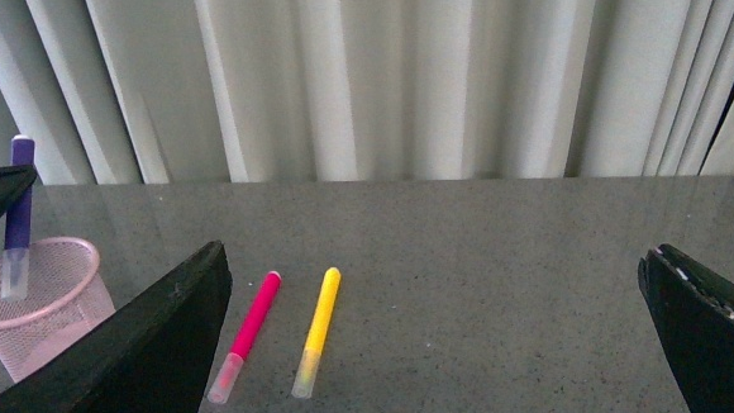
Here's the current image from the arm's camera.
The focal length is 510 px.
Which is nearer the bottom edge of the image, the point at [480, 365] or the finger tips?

The point at [480, 365] is closer to the bottom edge than the finger tips.

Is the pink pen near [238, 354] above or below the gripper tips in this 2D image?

In the 2D image, the pink pen near [238, 354] is below the gripper tips.

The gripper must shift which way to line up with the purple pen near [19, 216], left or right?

Confirmed: left.

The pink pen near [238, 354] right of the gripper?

no

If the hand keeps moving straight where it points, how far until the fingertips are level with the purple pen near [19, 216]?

22.4 centimetres along the approach axis.

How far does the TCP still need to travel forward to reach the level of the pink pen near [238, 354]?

19.6 centimetres.

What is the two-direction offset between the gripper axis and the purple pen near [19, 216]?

The gripper should go 28.7 centimetres to the left and 16.6 centimetres down.

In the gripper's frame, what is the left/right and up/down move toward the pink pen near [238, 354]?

The sideways and vertical offset from the gripper's axis to the pink pen near [238, 354] is 13.1 centimetres to the left and 28.7 centimetres down.

